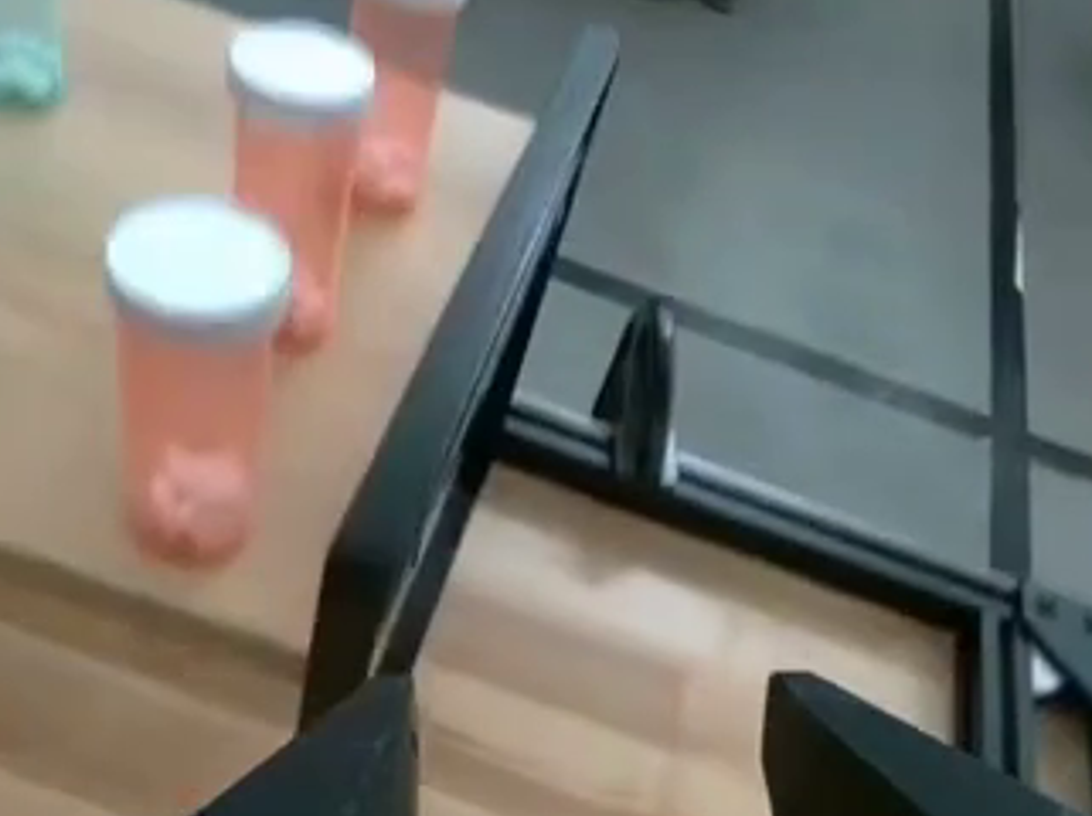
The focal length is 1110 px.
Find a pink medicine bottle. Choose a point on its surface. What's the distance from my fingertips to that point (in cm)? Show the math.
Where the fingertips would meet: at (613, 716), depth ≈ 10.9 cm
Pink medicine bottle: at (199, 266), depth ≈ 16.1 cm
Ahead = object depth − fingertip depth = 16.1 − 10.9 = 5.2 cm
Right of the fingertips ≈ -5.6 cm
Down from the fingertips ≈ -5.7 cm
Total distance = √(ahead² + right² + down²) = √(5.2² + (-5.6)² + (-5.7)²) = 9.5 cm
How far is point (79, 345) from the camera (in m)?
0.226
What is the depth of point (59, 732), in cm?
33.1
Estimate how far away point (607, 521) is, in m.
0.443
